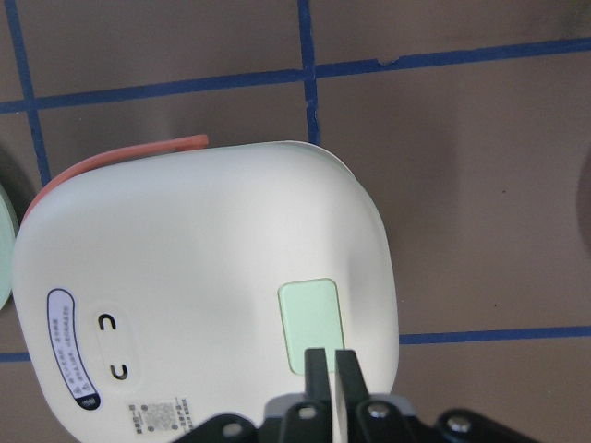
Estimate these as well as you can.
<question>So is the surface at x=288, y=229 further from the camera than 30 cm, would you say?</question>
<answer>No.</answer>
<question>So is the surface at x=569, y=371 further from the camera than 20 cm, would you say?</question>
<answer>Yes.</answer>
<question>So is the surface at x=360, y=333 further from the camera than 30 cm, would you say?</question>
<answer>No.</answer>
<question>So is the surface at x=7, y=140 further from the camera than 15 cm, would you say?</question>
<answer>Yes.</answer>
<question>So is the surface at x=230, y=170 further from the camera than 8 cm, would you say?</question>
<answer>Yes.</answer>
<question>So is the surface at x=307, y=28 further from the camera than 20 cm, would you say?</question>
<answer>Yes.</answer>
